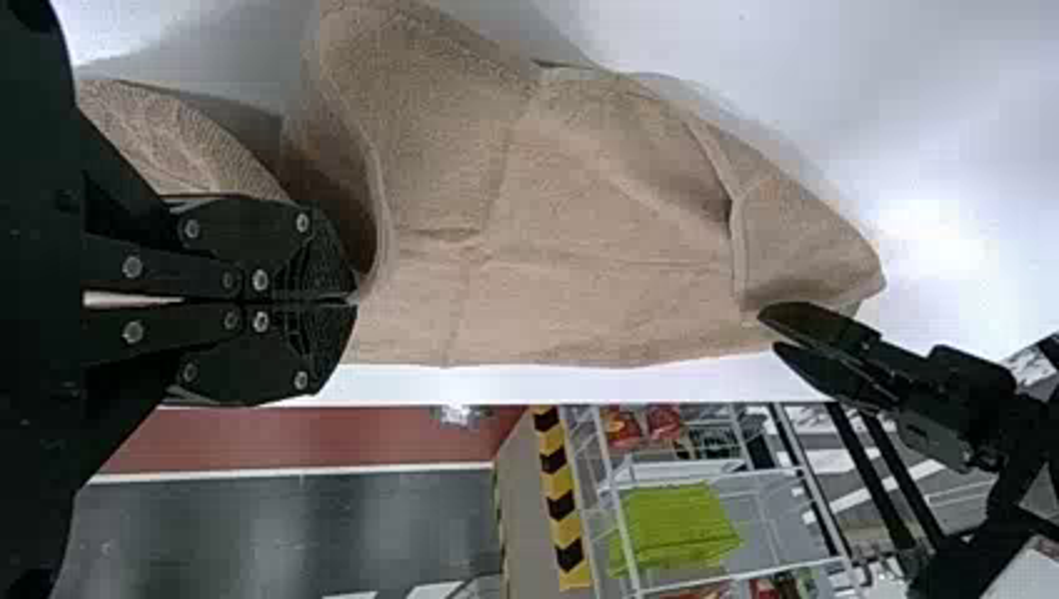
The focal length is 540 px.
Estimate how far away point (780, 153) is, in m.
0.372
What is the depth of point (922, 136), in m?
0.382
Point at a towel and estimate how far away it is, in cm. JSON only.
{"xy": [578, 233], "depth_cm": 40.4}
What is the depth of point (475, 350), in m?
0.510
